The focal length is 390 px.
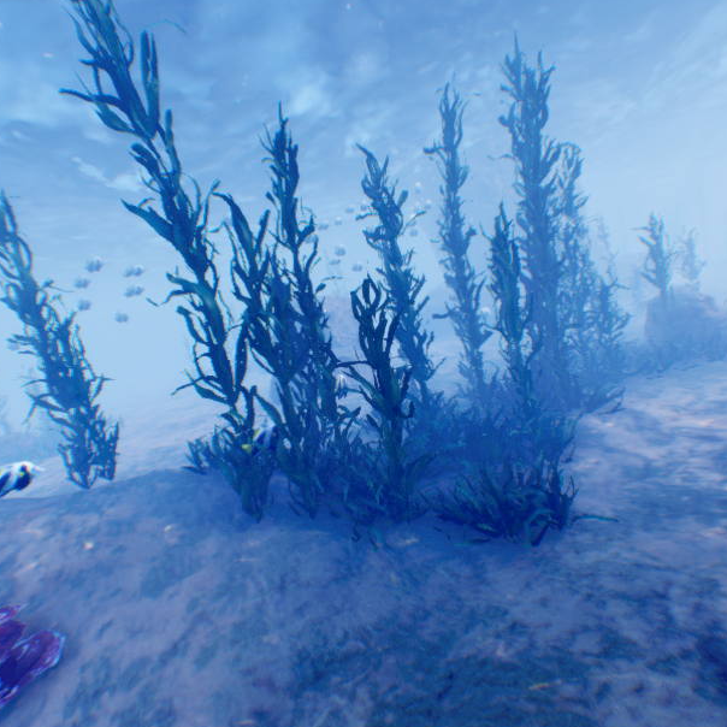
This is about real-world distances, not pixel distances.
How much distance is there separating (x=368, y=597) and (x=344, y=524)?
153cm

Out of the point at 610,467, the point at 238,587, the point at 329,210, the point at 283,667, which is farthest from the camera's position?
the point at 329,210

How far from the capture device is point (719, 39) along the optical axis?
1937 cm

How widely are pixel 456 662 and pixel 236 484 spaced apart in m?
3.71

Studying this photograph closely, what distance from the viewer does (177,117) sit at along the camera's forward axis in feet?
53.5

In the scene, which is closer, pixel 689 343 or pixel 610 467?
pixel 610 467

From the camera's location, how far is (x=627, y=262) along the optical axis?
28150mm

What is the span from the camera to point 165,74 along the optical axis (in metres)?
13.6

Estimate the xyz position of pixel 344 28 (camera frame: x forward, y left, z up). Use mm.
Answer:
(13257, 633, 11357)

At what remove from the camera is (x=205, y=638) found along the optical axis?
4248 millimetres

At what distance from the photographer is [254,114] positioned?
56.9 feet

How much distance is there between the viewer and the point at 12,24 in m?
10.6

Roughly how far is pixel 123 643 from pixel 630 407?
10027 mm

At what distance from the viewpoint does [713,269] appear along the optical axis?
3725 cm

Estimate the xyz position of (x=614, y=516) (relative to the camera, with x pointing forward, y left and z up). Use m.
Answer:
(4.81, -3.18, -1.95)

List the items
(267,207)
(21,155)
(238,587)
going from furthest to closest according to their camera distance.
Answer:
(267,207) → (21,155) → (238,587)

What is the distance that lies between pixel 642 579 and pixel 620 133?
128 ft

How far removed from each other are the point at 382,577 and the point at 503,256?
5870 mm

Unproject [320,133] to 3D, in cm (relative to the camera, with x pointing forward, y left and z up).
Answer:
(2036, 224, 1204)

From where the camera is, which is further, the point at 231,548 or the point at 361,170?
the point at 361,170

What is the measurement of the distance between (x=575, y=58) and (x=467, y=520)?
22784mm

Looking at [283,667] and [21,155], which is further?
[21,155]

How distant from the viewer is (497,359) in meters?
17.0
